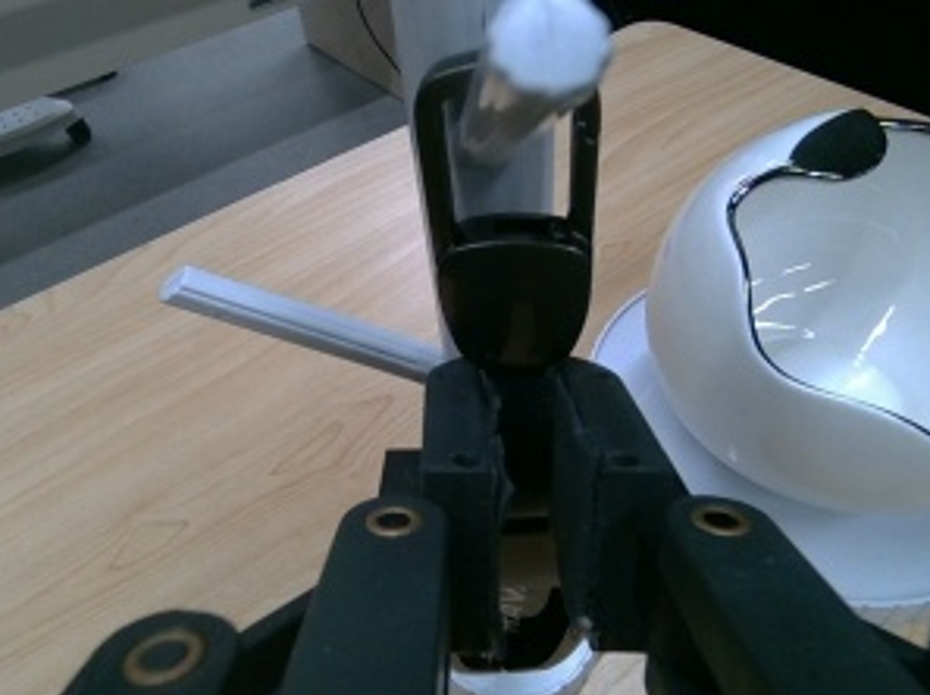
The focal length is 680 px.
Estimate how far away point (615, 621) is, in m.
0.082
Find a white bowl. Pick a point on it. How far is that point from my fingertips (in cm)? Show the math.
Where the fingertips would meet: at (506, 421), depth: about 11.4 cm
White bowl: at (875, 289), depth: about 26.2 cm
Ahead = object depth - fingertip depth = 26.2 - 11.4 = 14.8 cm
Right of the fingertips: about 15.6 cm
Down from the fingertips: about -4.1 cm
Total distance = sqrt(ahead^2 + right^2 + down^2) = sqrt(14.8^2 + 15.6^2 + (-4.1)^2) = 21.9 cm
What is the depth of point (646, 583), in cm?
7.9
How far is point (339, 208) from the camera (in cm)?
40.0
